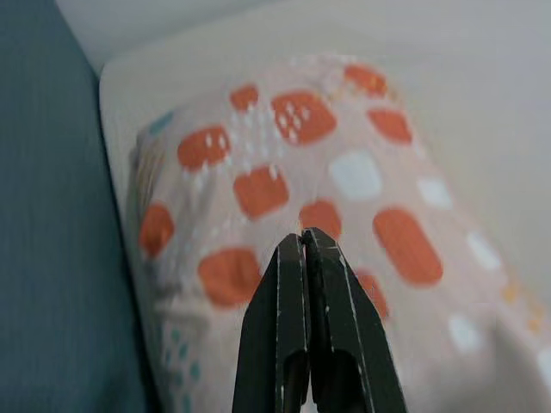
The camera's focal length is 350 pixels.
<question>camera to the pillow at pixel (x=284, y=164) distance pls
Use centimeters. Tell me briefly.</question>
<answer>Close to 36.7 cm.</answer>
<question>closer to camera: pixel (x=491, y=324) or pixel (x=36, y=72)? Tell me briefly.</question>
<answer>Closer: pixel (x=491, y=324)</answer>
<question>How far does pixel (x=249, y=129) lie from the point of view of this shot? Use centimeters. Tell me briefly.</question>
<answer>Pixel (x=249, y=129) sits about 40.2 cm away.</answer>
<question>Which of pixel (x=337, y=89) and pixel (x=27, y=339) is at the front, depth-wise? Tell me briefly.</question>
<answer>Pixel (x=27, y=339) is closer to the camera.</answer>
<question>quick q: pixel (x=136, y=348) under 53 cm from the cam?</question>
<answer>yes</answer>
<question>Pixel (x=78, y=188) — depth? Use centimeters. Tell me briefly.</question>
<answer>42.3 cm from the camera.</answer>
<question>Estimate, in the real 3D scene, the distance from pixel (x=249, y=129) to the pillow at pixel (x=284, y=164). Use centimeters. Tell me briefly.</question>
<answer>I'd say 6.9 cm.</answer>
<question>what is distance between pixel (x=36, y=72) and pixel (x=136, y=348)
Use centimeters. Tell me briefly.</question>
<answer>35.1 cm</answer>
